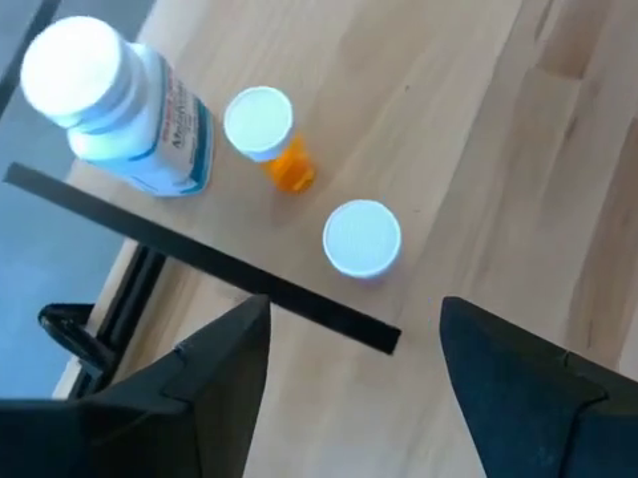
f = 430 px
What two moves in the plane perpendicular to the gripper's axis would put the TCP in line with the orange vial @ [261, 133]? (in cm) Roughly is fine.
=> left: 3 centimeters and up: 4 centimeters
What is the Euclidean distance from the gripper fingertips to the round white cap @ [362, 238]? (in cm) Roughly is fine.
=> 4 centimeters
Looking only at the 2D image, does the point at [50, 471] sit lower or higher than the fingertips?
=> lower
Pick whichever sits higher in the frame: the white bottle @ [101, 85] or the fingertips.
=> the white bottle @ [101, 85]
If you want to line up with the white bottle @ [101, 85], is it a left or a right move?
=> left
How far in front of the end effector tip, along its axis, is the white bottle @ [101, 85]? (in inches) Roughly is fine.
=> 2 inches
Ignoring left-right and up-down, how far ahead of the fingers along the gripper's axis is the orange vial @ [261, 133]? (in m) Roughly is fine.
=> 0.06 meters
